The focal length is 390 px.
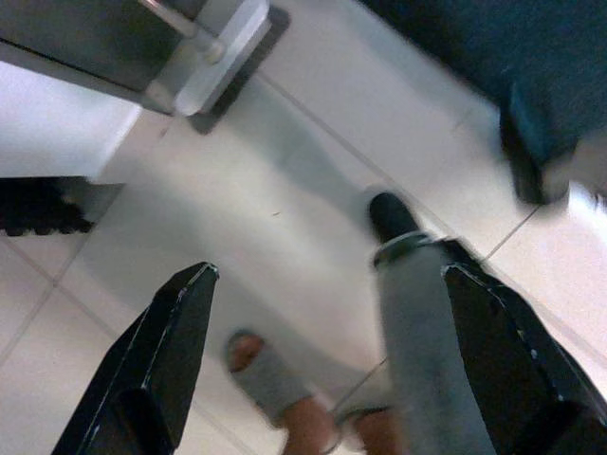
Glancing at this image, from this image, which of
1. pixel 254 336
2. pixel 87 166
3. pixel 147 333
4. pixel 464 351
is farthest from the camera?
pixel 254 336

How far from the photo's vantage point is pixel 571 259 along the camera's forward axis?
1.970 ft

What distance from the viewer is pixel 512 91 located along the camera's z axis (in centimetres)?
58.4

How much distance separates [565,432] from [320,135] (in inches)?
23.90

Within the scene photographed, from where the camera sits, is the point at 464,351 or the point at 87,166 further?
the point at 87,166

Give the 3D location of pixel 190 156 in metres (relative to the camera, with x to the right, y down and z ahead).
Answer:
(-0.204, -0.122, 0.678)

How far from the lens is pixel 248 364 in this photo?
0.680 m

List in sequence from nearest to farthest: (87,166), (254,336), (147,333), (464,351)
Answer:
(147,333) → (464,351) → (87,166) → (254,336)

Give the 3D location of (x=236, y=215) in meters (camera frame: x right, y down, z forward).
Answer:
(-0.121, -0.019, 0.674)

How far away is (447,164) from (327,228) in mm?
220

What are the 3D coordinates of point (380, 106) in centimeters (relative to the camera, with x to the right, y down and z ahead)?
(12.1, -19.5, 62.6)

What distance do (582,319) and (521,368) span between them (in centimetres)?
67.5

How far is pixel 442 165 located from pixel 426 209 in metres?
0.074

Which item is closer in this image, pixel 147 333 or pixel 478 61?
pixel 147 333

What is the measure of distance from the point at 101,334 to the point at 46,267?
168 millimetres

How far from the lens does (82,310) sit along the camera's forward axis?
2.411ft

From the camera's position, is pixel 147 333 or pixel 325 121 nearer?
pixel 147 333

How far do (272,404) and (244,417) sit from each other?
0.080 meters

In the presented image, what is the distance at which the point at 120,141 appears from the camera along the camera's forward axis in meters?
0.573

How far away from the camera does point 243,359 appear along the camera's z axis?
2.244 ft

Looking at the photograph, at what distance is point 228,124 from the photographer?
66.4 centimetres

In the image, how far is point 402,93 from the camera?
619 millimetres

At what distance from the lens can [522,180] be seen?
60.0 cm
